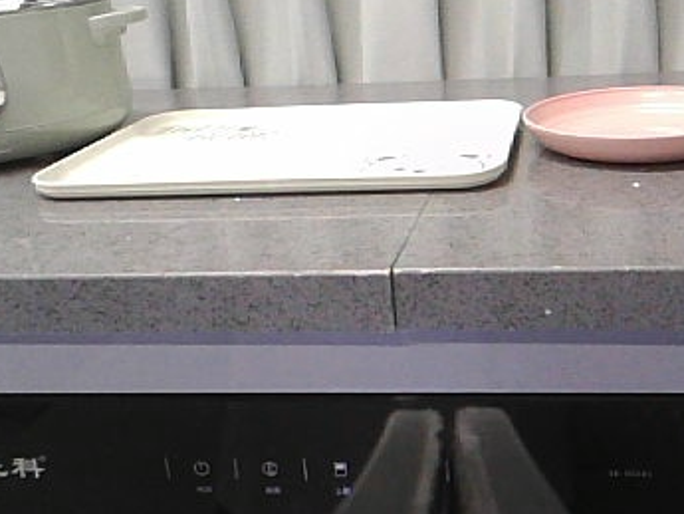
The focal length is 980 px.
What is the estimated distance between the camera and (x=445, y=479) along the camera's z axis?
0.103m

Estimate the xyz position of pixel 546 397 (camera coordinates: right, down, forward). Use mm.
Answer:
(127, 88, 606)

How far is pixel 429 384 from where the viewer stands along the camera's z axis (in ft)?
2.028

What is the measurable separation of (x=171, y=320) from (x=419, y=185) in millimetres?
215

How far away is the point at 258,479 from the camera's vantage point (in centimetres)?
67.4

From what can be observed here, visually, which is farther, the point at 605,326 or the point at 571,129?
the point at 571,129

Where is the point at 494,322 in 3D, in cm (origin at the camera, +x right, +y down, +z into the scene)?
(9.1, 3.9, 57.9)

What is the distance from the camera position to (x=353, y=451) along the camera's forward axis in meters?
0.651

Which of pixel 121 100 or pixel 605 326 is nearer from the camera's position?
pixel 605 326

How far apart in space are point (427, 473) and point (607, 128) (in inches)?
31.13

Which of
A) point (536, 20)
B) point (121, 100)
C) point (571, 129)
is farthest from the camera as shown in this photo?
point (536, 20)

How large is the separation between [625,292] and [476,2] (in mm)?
685

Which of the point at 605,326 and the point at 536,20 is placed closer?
the point at 605,326

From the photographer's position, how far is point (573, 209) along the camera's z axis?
65.5 centimetres

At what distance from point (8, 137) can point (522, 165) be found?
444 millimetres

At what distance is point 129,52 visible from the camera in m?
1.268

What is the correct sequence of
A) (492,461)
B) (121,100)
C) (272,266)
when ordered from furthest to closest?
1. (121,100)
2. (272,266)
3. (492,461)

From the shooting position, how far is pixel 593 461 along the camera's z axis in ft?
2.012

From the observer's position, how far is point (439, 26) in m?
1.170

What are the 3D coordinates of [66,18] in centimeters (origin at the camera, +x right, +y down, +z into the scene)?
(-24.0, -21.0, 89.4)

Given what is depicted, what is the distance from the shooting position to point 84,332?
0.643 meters

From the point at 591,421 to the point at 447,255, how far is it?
0.139 meters

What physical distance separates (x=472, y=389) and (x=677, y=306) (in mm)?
139
